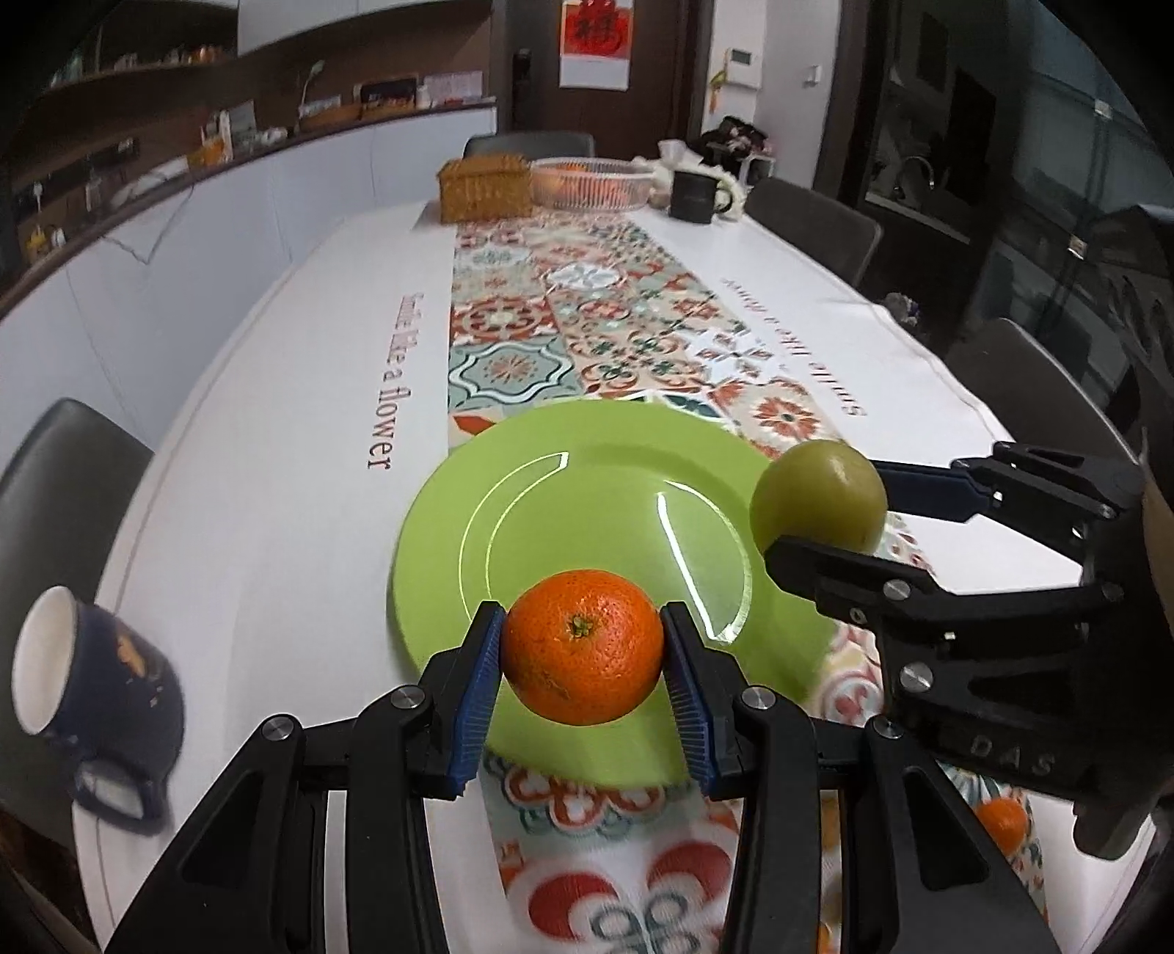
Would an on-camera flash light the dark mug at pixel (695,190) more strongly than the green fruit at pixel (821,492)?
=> no
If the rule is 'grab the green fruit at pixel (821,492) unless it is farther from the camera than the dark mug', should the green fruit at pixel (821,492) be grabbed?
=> yes
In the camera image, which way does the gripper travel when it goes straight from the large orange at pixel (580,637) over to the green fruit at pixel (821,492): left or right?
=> right
